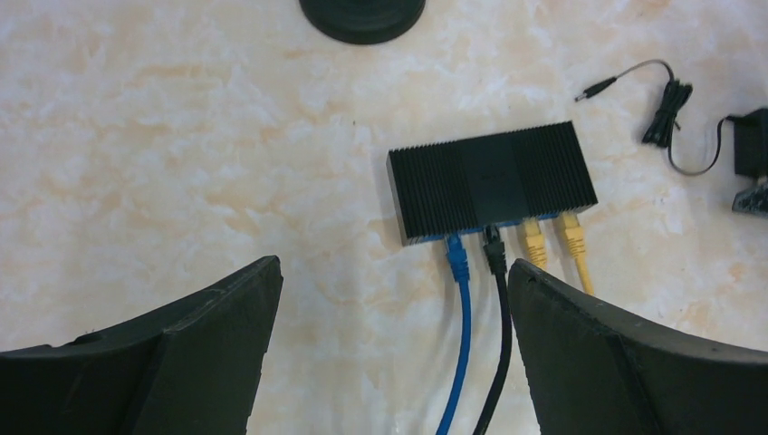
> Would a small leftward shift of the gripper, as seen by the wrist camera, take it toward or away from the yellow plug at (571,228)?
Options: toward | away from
away from
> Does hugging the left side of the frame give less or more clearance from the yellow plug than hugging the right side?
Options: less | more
more
